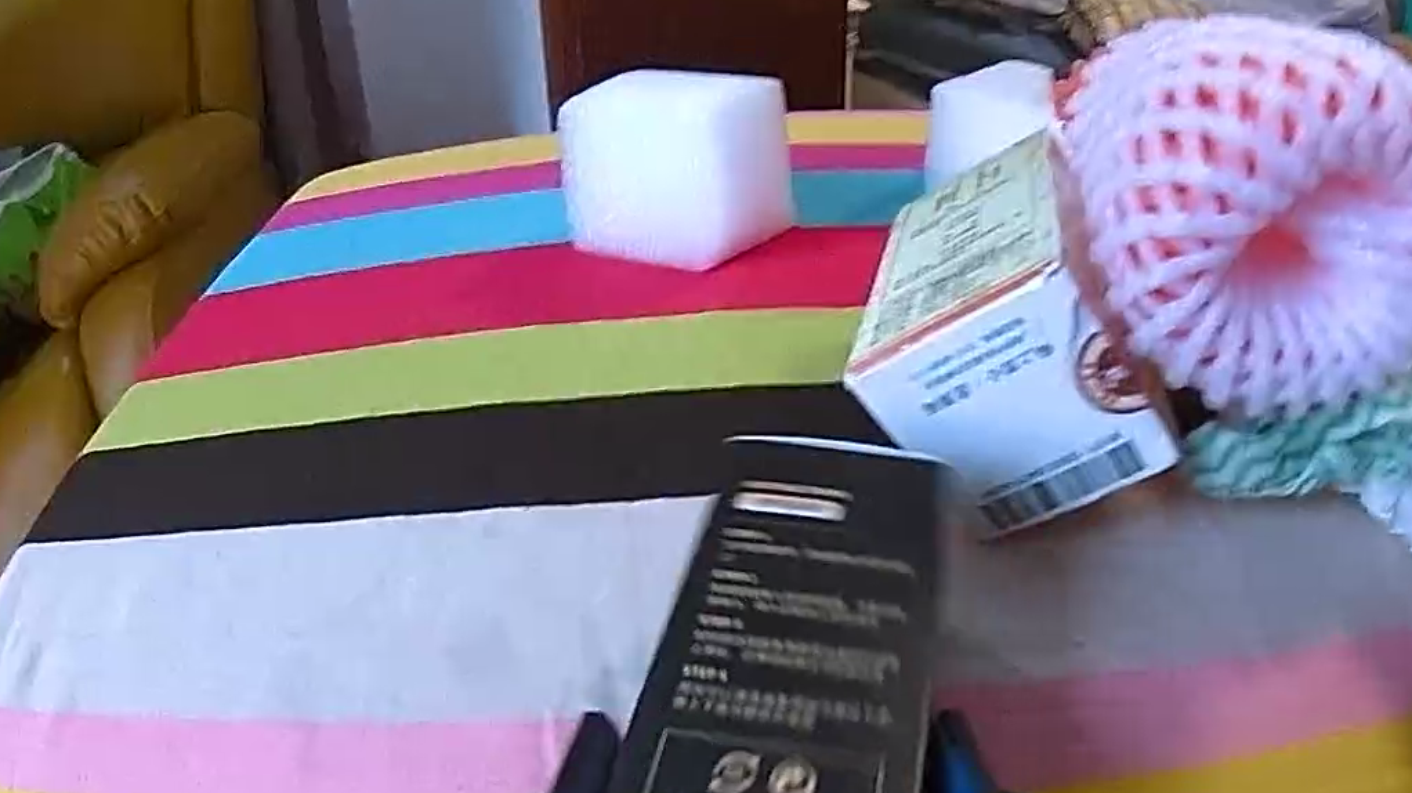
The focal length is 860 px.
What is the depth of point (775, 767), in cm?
10.3
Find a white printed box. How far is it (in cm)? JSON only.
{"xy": [1000, 362], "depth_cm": 15.3}
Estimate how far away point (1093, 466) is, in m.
0.162
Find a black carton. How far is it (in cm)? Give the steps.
Pixel: (779, 710)
Endpoints: (640, 696), (927, 728)
Size in the image = √((927 − 640)² + (728 − 696)²) = 289 px
Actual size ≈ 3.8 cm
Depth = focal length × actual size ÷ size in the image = 860 × 3.8 ÷ 289 = 11.3 cm
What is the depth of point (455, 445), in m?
0.222
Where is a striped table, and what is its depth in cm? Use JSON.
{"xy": [227, 611], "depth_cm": 17.7}
